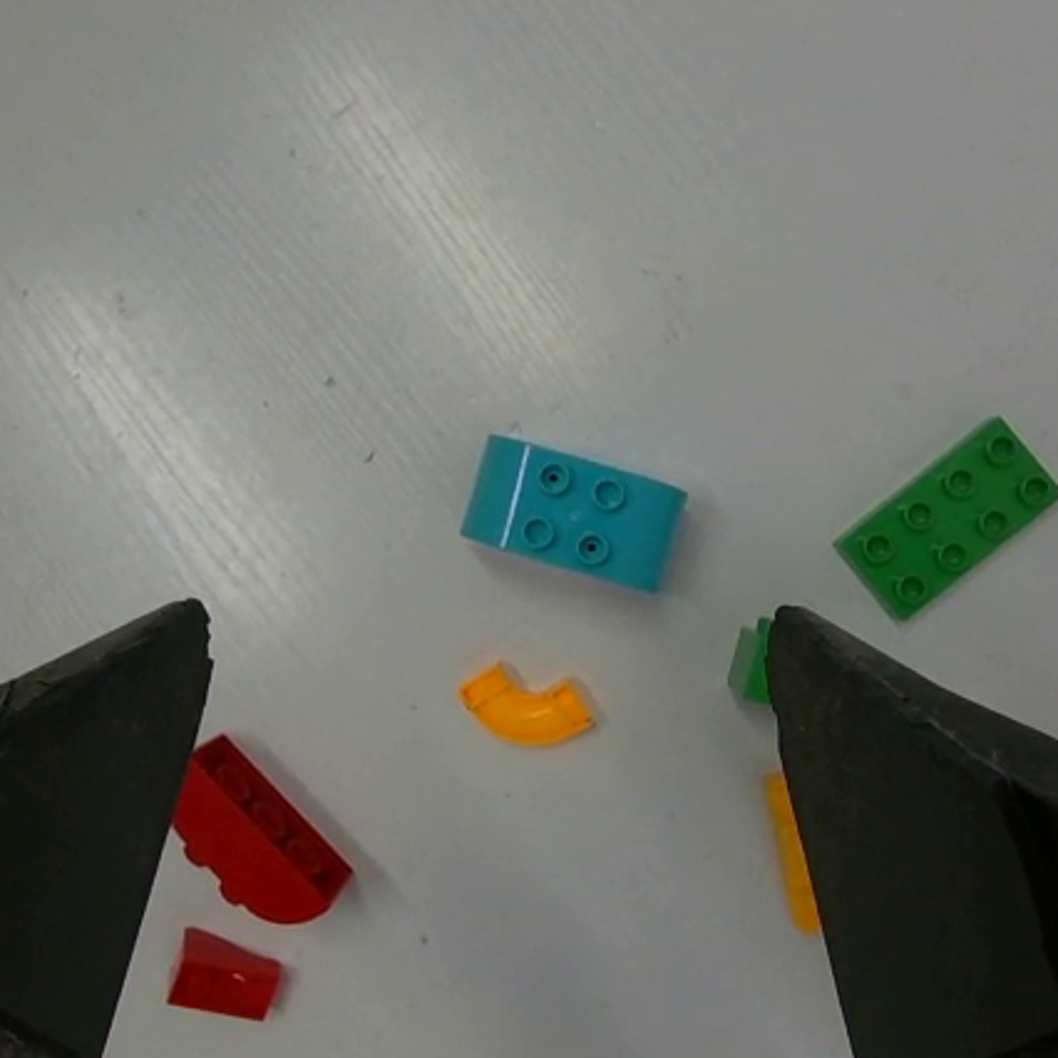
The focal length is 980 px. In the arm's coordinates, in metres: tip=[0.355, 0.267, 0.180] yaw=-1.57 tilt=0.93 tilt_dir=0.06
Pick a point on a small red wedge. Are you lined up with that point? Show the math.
Small red wedge: at (224, 977)
Where the gripper would land if lowered vertically: (544, 590)
Error right in the image ≈ -0.099 m
Error up in the image ≈ -0.122 m
Image right, in the arm's axes = (cos(yaw), sin(yaw)) = (cos(-1.57), sin(-1.57)) = (0.001, -1.000)
Image up, in the arm's axes = (-sin(yaw), cos(yaw)) = (1.000, 0.001)
Move = error right * image right + error up * image up = -0.099 * (0.001, -1.000) + (-0.122) * (1.000, 0.001) = (-0.122, 0.099) m
Target = tip + move = (0.355, 0.267) + (-0.122, 0.099) = (0.233, 0.366) m
Length of the move = sqrt((-0.122)^2 + 0.099^2) = 0.157 m
Lined up (within 0.02 m)? 0.157 >= 0.02, so no
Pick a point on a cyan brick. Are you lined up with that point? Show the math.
Cyan brick: at (574, 512)
Where the gripper would land if lowered vertically: (544, 590)
Error right in the image ≈ 0.011 m
Error up in the image ≈ 0.024 m
Image right, in the arm's axes = (cos(yaw), sin(yaw)) = (cos(-1.57), sin(-1.57)) = (0.001, -1.000)
Image up, in the arm's axes = (-sin(yaw), cos(yaw)) = (1.000, 0.001)
Move = error right * image right + error up * image up = 0.011 * (0.001, -1.000) + 0.024 * (1.000, 0.001) = (0.024, -0.011) m
Target = tip + move = (0.355, 0.267) + (0.024, -0.011) = (0.379, 0.256) m
Length of the move = sqrt(0.024^2 + (-0.011)^2) = 0.026 m
Lined up (within 0.02 m)? 0.026 >= 0.02, so no
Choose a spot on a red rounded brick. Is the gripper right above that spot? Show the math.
Red rounded brick: at (262, 830)
Where the gripper would land if lowered vertically: (544, 590)
Error right in the image ≈ -0.084 m
Error up in the image ≈ -0.073 m
Image right, in the arm's axes = (cos(yaw), sin(yaw)) = (cos(-1.57), sin(-1.57)) = (0.001, -1.000)
Image up, in the arm's axes = (-sin(yaw), cos(yaw)) = (1.000, 0.001)
Move = error right * image right + error up * image up = -0.084 * (0.001, -1.000) + (-0.073) * (1.000, 0.001) = (-0.073, 0.084) m
Target = tip + move = (0.355, 0.267) + (-0.073, 0.084) = (0.282, 0.351) m
Length of the move = sqrt((-0.073)^2 + 0.084^2) = 0.111 m
Lined up (within 0.02 m)? 0.111 >= 0.02, so no
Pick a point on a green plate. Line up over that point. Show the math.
Green plate: at (949, 517)
Where the gripper would land if lowered vertically: (544, 590)
Error right in the image ≈ 0.126 m
Error up in the image ≈ 0.024 m
Image right, in the arm's axes = (cos(yaw), sin(yaw)) = (cos(-1.57), sin(-1.57)) = (0.001, -1.000)
Image up, in the arm's axes = (-sin(yaw), cos(yaw)) = (1.000, 0.001)
Move = error right * image right + error up * image up = 0.126 * (0.001, -1.000) + 0.024 * (1.000, 0.001) = (0.024, -0.126) m
Target = tip + move = (0.355, 0.267) + (0.024, -0.126) = (0.379, 0.141) m
Length of the move = sqrt(0.024^2 + (-0.126)^2) = 0.128 m
Lined up before the move (within 0.02 m)? 0.128 >= 0.02, so no
